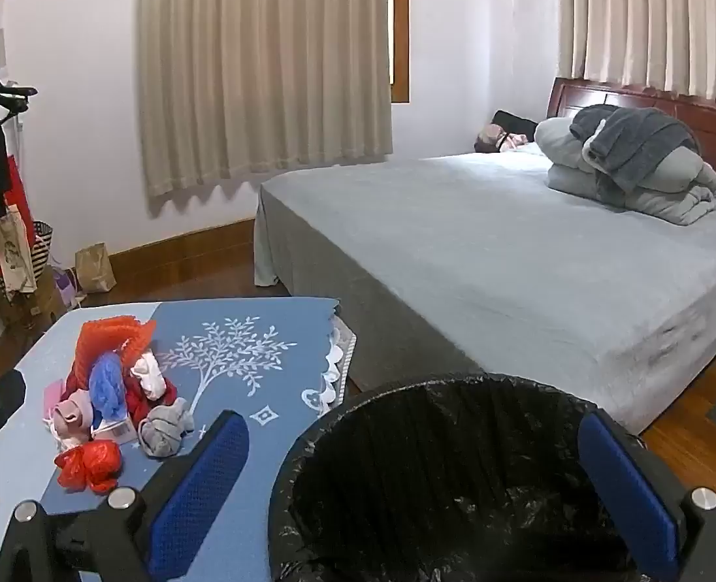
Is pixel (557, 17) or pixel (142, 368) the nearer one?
Pixel (142, 368), it seems.
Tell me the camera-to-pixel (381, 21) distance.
Roughly 209 centimetres from the viewpoint.
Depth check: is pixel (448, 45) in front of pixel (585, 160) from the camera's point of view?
No.
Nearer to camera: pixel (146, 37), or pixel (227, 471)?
Pixel (227, 471).
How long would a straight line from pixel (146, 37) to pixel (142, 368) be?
211 centimetres
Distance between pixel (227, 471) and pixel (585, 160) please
About 156 centimetres, straight-line.
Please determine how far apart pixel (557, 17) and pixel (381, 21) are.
Estimated: 131 centimetres.
